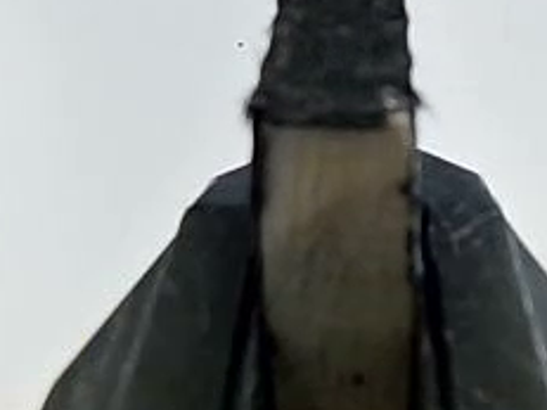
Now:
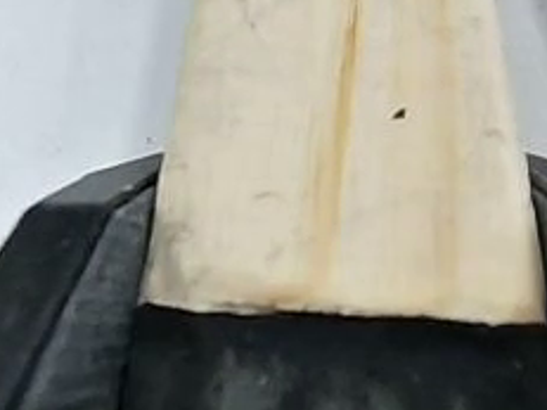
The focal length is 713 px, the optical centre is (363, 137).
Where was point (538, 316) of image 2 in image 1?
moved
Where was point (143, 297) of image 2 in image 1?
moved
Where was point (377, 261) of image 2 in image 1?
out of view
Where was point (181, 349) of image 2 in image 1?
moved
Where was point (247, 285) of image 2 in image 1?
out of view
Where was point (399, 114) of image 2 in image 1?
out of view
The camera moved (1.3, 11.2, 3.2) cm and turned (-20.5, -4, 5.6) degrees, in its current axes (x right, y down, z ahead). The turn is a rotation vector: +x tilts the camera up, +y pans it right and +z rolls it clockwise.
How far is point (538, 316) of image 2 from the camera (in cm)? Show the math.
Same point in image 1: it moved, so can't triangulate
Depth ≈ 7.2 cm
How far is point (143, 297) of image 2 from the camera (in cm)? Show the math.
Same point in image 1: it moved, so can't triangulate
Depth ≈ 7.4 cm
